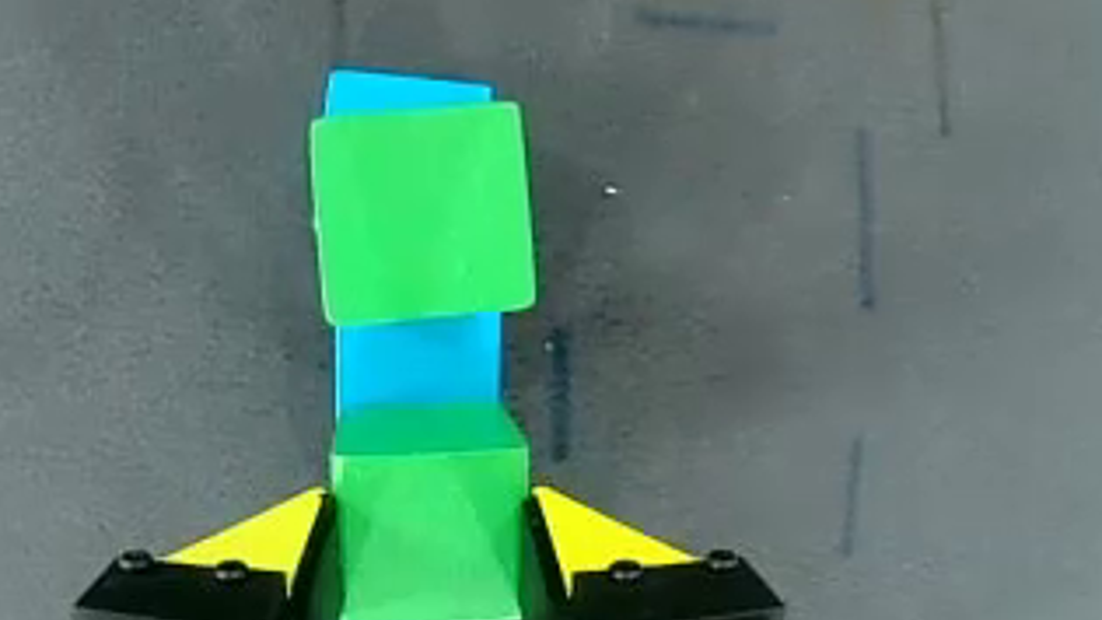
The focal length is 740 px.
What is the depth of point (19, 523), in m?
0.155
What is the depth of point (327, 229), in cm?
10.1
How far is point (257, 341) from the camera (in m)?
0.159
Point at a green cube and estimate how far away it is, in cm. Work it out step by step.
Pixel: (414, 187)
Opposite edges: (315, 223), (527, 204)
Size in pixels = √((527 − 315)² + (223 − 204)²) = 213 px
Physical size ≈ 3.0 cm
Distance from the camera = focal length × physical size / size in pixels = 740 × 3.0 / 213 = 10.4 cm
